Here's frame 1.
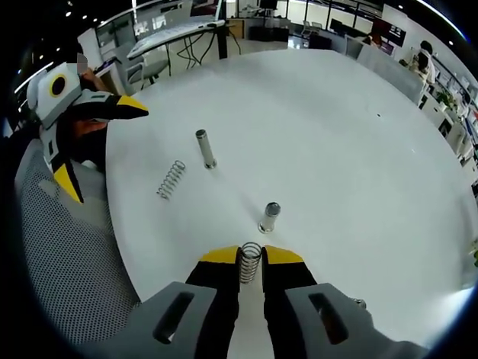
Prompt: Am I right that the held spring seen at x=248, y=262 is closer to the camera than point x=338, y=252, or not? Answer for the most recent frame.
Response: Yep

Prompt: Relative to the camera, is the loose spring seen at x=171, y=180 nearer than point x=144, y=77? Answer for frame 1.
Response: Yep

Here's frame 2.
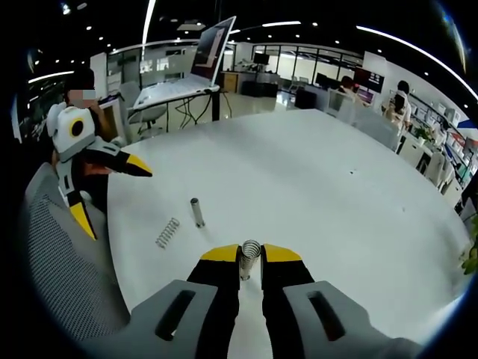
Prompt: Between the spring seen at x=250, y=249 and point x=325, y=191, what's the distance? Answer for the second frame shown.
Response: 27.5 cm

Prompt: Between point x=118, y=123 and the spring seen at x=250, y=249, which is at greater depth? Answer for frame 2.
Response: Point x=118, y=123

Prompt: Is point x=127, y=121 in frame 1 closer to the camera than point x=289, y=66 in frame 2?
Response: Yep

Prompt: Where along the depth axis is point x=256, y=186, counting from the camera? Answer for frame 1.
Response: 19.4 cm

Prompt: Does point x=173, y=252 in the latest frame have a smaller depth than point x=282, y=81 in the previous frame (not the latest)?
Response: Yep

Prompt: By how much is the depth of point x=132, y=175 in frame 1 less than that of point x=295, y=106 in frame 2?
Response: 355.3 cm

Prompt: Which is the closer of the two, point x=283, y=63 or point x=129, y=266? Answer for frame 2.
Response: Point x=129, y=266

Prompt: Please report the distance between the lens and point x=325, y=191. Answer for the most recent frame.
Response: 32.8 cm

